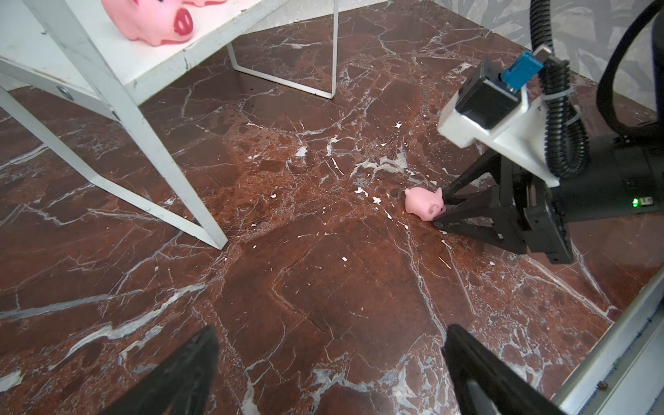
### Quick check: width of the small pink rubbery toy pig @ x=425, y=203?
4.1 centimeters

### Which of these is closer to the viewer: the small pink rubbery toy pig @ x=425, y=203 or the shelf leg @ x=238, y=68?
the small pink rubbery toy pig

